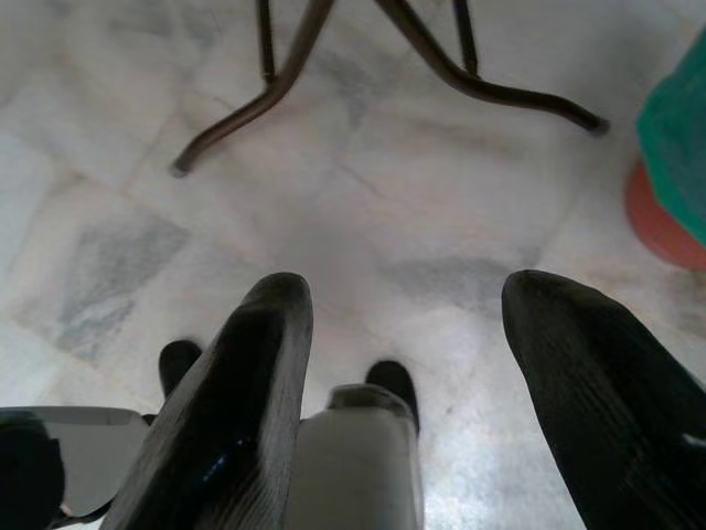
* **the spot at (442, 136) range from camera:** 26.4 in
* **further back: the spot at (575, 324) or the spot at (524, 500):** the spot at (524, 500)
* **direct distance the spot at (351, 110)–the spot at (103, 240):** 17.5 in
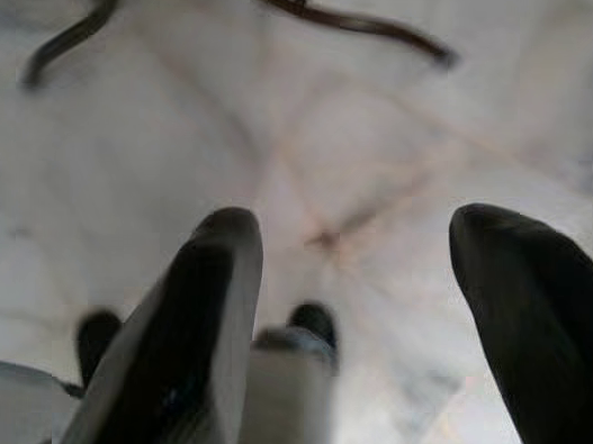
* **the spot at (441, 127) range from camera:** 24.7 in
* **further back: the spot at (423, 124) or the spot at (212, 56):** the spot at (212, 56)
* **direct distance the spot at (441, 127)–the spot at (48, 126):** 27.0 in
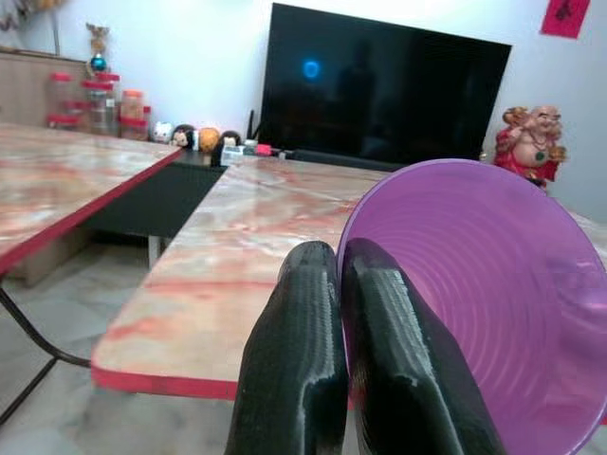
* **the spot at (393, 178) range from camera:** 4.2 in
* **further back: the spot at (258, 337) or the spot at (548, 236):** the spot at (548, 236)
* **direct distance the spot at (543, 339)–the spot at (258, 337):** 3.7 in
